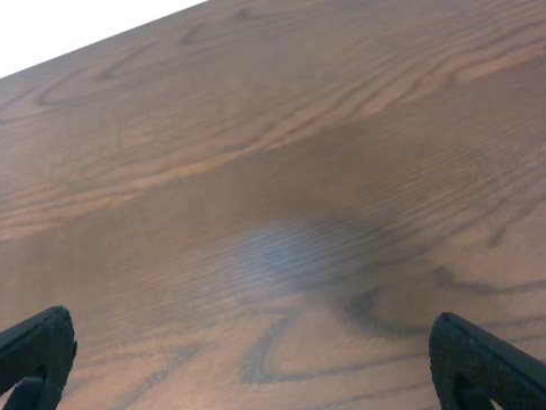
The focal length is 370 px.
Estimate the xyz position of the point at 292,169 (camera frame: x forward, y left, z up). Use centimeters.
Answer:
(38.8, -2.0, 3.7)

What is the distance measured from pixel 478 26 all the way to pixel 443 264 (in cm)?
31.5

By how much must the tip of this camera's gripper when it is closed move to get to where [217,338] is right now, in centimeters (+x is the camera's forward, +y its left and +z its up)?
(21.5, 4.0, -7.9)

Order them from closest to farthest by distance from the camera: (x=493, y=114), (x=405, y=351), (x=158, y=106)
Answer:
(x=405, y=351) < (x=493, y=114) < (x=158, y=106)

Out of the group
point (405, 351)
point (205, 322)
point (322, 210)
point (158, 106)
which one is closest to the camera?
point (405, 351)

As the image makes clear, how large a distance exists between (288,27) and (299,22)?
1.8 cm

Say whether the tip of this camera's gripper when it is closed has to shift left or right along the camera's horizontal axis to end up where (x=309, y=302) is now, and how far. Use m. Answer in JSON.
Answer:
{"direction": "right", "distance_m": 0.037}

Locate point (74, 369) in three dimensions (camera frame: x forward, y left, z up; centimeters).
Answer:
(31.5, 17.6, -14.6)

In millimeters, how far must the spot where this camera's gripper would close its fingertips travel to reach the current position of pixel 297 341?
220

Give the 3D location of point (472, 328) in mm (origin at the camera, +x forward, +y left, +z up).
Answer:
(85, -44, -28)

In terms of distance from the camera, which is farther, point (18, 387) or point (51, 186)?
point (51, 186)

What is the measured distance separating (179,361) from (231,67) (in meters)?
0.37

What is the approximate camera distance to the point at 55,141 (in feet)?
1.56

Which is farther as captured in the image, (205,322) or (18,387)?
(205,322)

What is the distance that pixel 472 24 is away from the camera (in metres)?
0.46

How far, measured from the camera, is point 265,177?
38.9 centimetres

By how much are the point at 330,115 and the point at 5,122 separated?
475mm

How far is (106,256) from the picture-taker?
370mm

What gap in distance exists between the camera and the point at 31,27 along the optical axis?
1.837 ft

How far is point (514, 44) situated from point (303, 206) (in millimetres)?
308

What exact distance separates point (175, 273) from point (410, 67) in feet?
1.15

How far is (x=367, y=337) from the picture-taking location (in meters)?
0.29

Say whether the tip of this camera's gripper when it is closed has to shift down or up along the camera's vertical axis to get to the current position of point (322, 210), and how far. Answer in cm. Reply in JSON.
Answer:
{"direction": "up", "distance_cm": 3.0}

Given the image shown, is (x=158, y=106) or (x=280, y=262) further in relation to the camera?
(x=158, y=106)

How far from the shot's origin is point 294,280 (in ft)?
1.07

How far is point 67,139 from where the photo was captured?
18.73 inches

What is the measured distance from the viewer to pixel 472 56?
1.411ft
